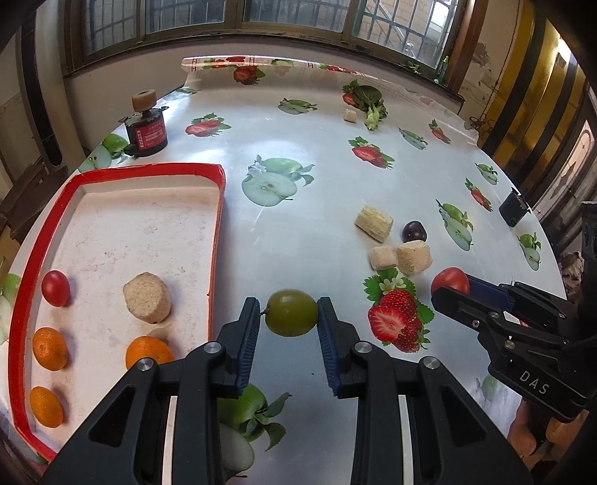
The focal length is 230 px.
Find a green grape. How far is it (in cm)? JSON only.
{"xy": [292, 313], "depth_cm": 11.0}
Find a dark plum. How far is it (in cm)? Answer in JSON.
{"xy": [413, 231], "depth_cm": 21.5}
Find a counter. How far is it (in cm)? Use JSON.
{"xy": [299, 208], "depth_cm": 23.7}
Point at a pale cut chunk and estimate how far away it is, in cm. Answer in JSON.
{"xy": [146, 297], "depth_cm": 13.2}
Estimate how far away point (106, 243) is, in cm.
17.4
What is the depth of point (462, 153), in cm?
46.3
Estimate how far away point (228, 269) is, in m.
0.187
